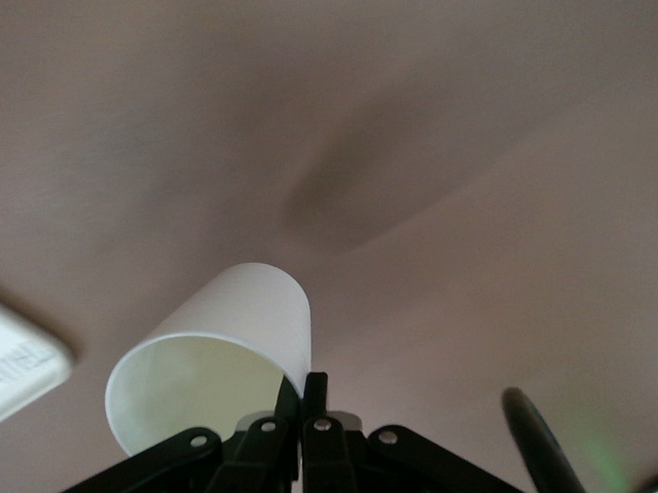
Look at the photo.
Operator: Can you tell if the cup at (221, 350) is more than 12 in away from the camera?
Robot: no
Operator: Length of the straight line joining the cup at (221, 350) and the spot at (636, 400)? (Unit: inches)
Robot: 15.4 in
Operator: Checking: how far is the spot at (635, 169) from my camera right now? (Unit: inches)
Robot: 9.4 in
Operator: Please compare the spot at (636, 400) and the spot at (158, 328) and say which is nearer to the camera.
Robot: the spot at (158, 328)
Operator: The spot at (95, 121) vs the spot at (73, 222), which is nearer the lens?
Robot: the spot at (95, 121)
